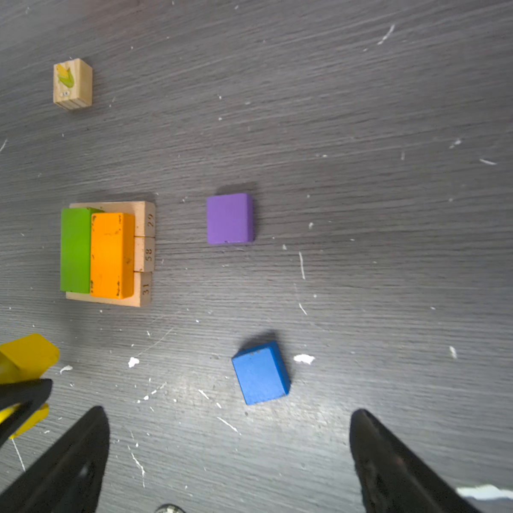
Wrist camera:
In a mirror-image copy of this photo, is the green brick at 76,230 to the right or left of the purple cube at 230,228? Right
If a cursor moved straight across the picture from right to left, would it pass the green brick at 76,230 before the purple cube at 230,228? No
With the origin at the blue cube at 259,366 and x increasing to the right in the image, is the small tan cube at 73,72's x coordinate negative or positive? Negative
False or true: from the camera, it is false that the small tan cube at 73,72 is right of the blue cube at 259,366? True
